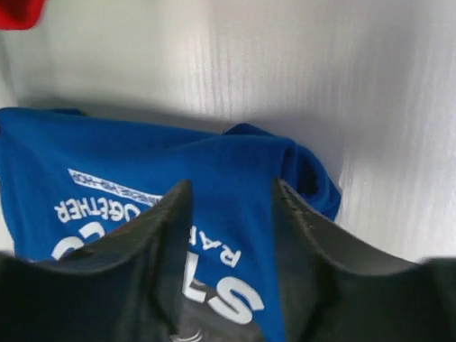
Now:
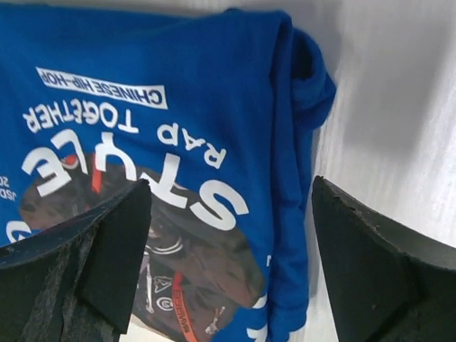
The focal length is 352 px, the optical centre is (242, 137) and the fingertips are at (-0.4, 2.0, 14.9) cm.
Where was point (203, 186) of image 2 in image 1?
[220, 282]
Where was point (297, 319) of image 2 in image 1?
out of view
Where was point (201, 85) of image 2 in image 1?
[216, 195]
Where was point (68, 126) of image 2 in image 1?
[95, 220]
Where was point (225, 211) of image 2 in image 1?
[242, 306]
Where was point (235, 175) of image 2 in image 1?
[250, 273]
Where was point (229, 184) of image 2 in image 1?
[244, 281]
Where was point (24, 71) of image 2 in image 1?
[57, 171]
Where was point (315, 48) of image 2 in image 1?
[319, 165]
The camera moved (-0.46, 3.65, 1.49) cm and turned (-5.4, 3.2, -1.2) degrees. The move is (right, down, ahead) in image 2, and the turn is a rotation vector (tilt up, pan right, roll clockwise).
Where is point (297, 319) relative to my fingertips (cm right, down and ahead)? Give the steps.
Match in image 1: out of view, so can't triangulate
Estimated depth ≈ 21.2 cm
Right of the camera ≈ 3.4 cm
Down from the camera ≈ 11.1 cm
From the fingertips = (right, down, depth) − fingertips = (3.4, 11.1, 21.2) − (-0.4, 2.0, 14.9) = (3.8, 9.1, 6.3) cm
Would the fingertips close on that exact spot? no
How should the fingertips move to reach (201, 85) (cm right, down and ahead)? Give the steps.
Match in image 1: (216, 195)
Lens distortion: small
With the camera's turn undone = (216, 195) rotated by (5.4, -3.2, 1.2) degrees = (196, 161)
Parallax in y = 161 − 85 = 76 px
Pixels from centre = 161 − 137 = 24 px
Depth = (focal length × move down − pixels from centre × move ahead) ÷ parallax = (352 × 3.65 − 24 × 1.49) ÷ 76 = (1284.8 − 35.76) ÷ 76 = 1249.04 ÷ 76 = 16.4 cm
Right of the camera = (x − centre x) × depth ÷ focal length = (201 − 242) × 16.4 ÷ 352 = -1.9 cm
Down from the camera = (y − centre y) × depth ÷ focal length = (85 − 137) × 16.4 ÷ 352 = -2.4 cm
From the fingertips = (right, down, depth) − fingertips = (-1.9, -2.4, 16.4) − (-0.4, 2.0, 14.9) = (-1.5, -4.4, 1.5) cm
Would the fingertips close on that exact spot? no
